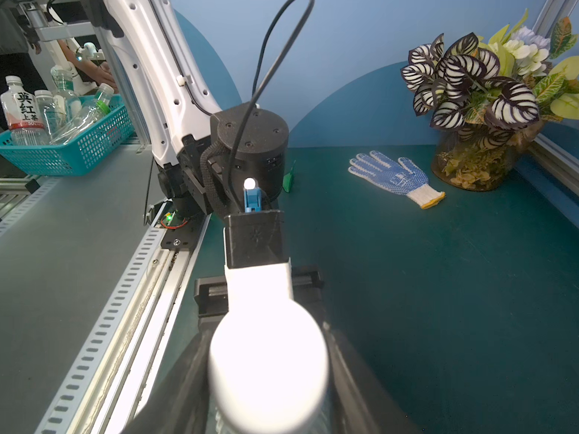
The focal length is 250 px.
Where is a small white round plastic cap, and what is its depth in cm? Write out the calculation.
Location: (268, 363)
Edge pixels: (208, 373), (328, 368)
Span in the image = sqrt((328 - 208)**2 + (373 - 368)**2) = 120 px
Real span ~ 3.7 cm
Distance from the camera = focal length * real span / span in the image = 250 * 3.7 / 120 = 7.7 cm
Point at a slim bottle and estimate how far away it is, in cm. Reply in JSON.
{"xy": [22, 114], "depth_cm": 68.1}
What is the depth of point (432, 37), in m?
0.574
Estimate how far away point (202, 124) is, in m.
0.294
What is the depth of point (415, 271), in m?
0.438
